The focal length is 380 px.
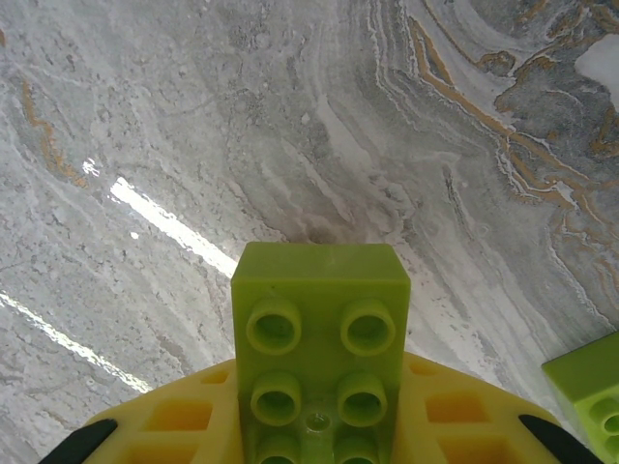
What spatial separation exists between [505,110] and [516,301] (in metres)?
0.064

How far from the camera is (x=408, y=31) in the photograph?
4.09 inches

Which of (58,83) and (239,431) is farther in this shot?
(58,83)

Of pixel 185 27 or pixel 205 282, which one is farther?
pixel 205 282

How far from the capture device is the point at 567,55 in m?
0.105

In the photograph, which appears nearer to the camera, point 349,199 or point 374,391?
point 374,391

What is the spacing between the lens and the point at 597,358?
0.130 meters

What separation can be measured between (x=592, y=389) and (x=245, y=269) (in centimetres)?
12.5

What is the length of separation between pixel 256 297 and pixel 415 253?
0.074 metres

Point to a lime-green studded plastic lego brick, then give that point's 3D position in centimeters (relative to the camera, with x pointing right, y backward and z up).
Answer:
(319,329), at (0.2, -6.6, -1.7)

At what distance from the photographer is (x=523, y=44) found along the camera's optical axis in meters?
0.105

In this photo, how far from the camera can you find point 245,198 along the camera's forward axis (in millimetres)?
119

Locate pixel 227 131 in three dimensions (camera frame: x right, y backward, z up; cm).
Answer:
(-2.5, -11.3, 3.0)

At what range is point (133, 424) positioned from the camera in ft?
0.200

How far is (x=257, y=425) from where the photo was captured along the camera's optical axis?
7.1cm

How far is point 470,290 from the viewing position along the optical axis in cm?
12.9

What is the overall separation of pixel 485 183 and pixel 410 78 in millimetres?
40

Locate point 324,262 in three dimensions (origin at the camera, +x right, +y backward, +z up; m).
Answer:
(0.003, -0.073, -0.006)
